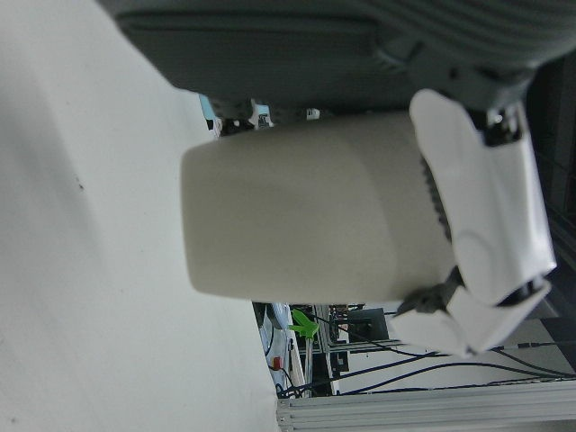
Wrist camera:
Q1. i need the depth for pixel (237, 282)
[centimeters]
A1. 14.3 cm

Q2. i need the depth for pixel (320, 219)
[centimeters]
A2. 12.2 cm

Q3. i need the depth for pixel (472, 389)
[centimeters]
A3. 73.6 cm

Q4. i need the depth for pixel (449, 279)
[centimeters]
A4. 12.1 cm

